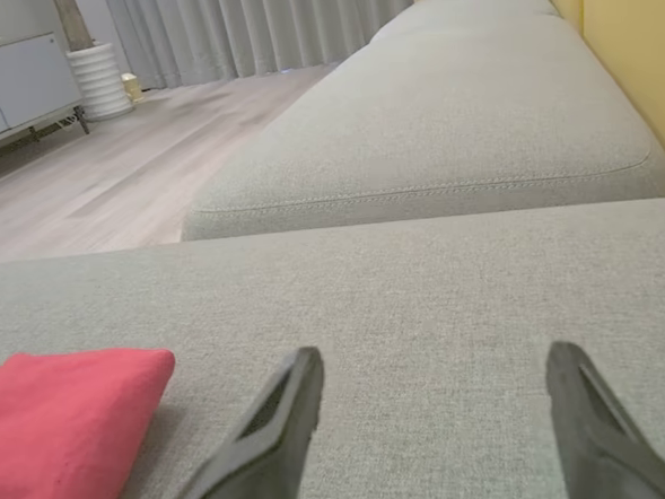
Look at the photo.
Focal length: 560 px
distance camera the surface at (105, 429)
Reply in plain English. Its depth is about 0.21 m.
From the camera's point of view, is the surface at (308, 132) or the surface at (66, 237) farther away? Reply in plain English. Looks like the surface at (66, 237).
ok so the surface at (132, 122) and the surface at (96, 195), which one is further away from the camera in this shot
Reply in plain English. The surface at (132, 122), it's more distant.
